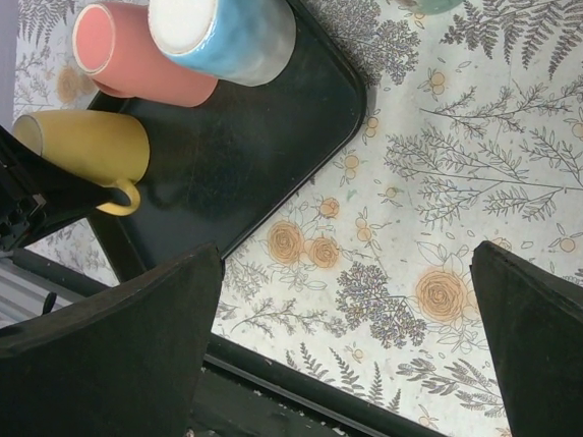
From the black tray at (240, 149), is the gripper toward the right or left edge of the image? right
Would the mug handle at (123, 184) be too far for the gripper if its fingertips can move just 6.1 inches? yes
